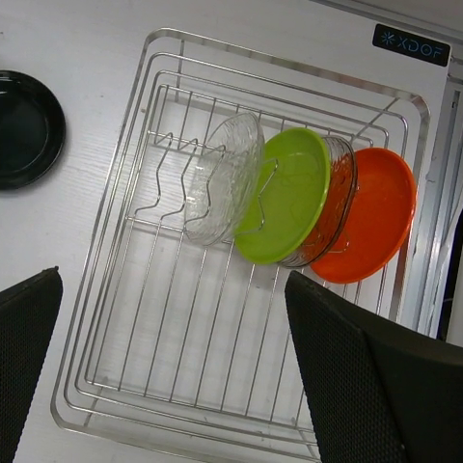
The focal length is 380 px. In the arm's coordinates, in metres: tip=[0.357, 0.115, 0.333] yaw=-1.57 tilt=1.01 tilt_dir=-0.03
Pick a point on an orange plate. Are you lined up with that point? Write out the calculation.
Orange plate: at (375, 231)
Spot straight below the gripper: (169, 282)
Gap right in the picture ≈ 0.201 m
Gap up in the picture ≈ 0.050 m
Picture right, in the arm's axes = (cos(yaw), sin(yaw)) = (cos(-1.57), sin(-1.57)) = (0.001, -1.000)
Picture up, in the arm's axes = (-sin(yaw), cos(yaw)) = (1.000, 0.001)
Move = gap right × picture right + gap up × picture up = 0.201 × (0.001, -1.000) + 0.050 × (1.000, 0.001) = (0.050, -0.201) m
Goal = tip + move = (0.357, 0.115) + (0.050, -0.201) = (0.407, -0.086) m
Distance to move = √(0.050² + (-0.201)²) = 0.207 m
Lined up (within 0.02 m)? 0.207 ≥ 0.02, so no
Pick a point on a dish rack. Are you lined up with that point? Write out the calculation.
Dish rack: at (180, 366)
Spot straight below the gripper: (169, 282)
Gap right in the picture ≈ 0.016 m
Gap up in the picture ≈ -0.101 m
Picture right, in the arm's axes = (cos(yaw), sin(yaw)) = (cos(-1.57), sin(-1.57)) = (0.001, -1.000)
Picture up, in the arm's axes = (-sin(yaw), cos(yaw)) = (1.000, 0.001)
Move = gap right × picture right + gap up × picture up = 0.016 × (0.001, -1.000) + (-0.101) × (1.000, 0.001) = (-0.101, -0.016) m
Goal = tip + move = (0.357, 0.115) + (-0.101, -0.016) = (0.256, 0.099) m
Distance to move = √((-0.101)² + (-0.016)²) = 0.102 m
Lined up (within 0.02 m)? 0.102 ≥ 0.02, so no
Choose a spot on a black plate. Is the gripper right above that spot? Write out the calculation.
Black plate: at (9, 140)
Spot straight below the gripper: (169, 282)
Gap right in the picture ≈ -0.199 m
Gap up in the picture ≈ 0.170 m
Picture right, in the arm's axes = (cos(yaw), sin(yaw)) = (cos(-1.57), sin(-1.57)) = (0.001, -1.000)
Picture up, in the arm's axes = (-sin(yaw), cos(yaw)) = (1.000, 0.001)
Move = gap right × picture right + gap up × picture up = -0.199 × (0.001, -1.000) + 0.170 × (1.000, 0.001) = (0.170, 0.199) m
Goal = tip + move = (0.357, 0.115) + (0.170, 0.199) = (0.527, 0.314) m
Distance to move = √(0.170² + 0.199²) = 0.262 m
Lined up (within 0.02 m)? 0.262 ≥ 0.02, so no
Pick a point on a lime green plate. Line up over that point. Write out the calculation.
Lime green plate: at (291, 188)
Spot straight below the gripper: (169, 282)
Gap right in the picture ≈ 0.122 m
Gap up in the picture ≈ 0.095 m
Picture right, in the arm's axes = (cos(yaw), sin(yaw)) = (cos(-1.57), sin(-1.57)) = (0.001, -1.000)
Picture up, in the arm's axes = (-sin(yaw), cos(yaw)) = (1.000, 0.001)
Move = gap right × picture right + gap up × picture up = 0.122 × (0.001, -1.000) + 0.095 × (1.000, 0.001) = (0.095, -0.122) m
Goal = tip + move = (0.357, 0.115) + (0.095, -0.122) = (0.452, -0.007) m
Distance to move = √(0.095² + (-0.122)²) = 0.155 m
Already lined up (within 0.02 m)? 0.155 ≥ 0.02, so no
